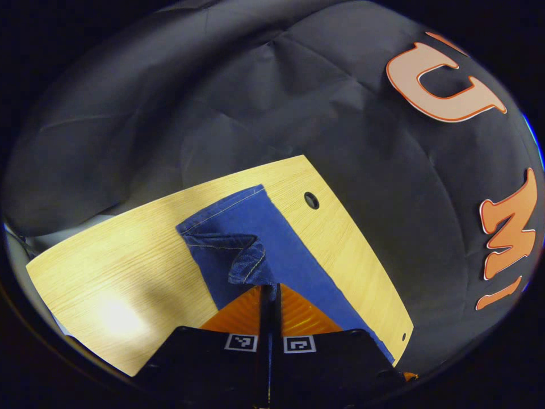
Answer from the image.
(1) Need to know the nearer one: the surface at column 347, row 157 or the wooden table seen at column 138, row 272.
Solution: The wooden table seen at column 138, row 272
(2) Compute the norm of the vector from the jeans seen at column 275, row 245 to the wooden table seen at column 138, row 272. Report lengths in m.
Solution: 0.243m
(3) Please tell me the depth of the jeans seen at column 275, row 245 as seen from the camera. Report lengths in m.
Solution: 0.336m
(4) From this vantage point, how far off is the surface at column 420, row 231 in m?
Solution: 0.446m
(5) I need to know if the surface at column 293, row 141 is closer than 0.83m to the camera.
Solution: Yes
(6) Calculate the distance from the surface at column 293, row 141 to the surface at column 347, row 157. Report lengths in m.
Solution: 0.196m
